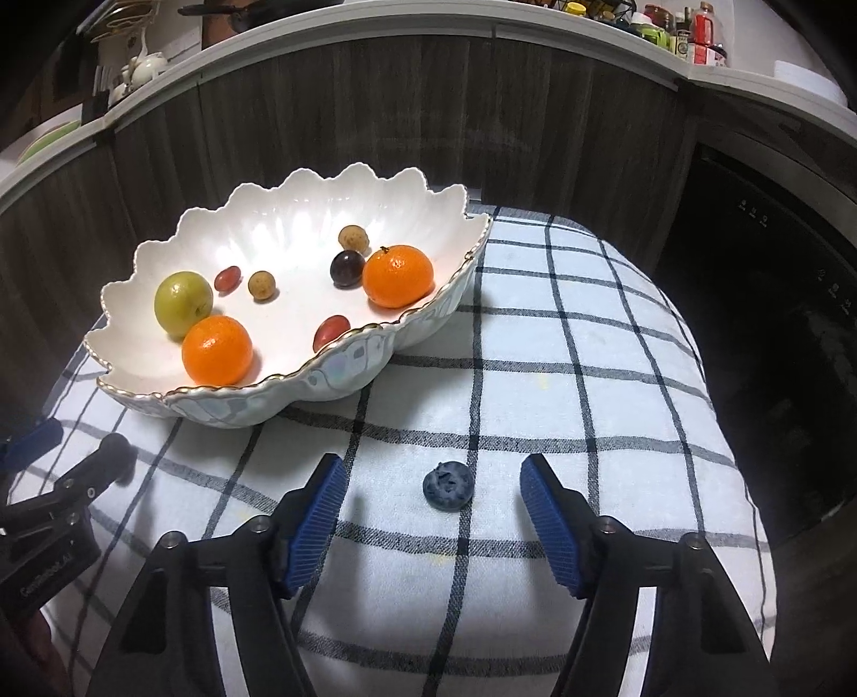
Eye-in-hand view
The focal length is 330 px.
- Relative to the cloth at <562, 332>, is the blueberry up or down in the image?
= down
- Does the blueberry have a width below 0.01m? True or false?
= False
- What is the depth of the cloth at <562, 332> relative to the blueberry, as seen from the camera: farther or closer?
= farther
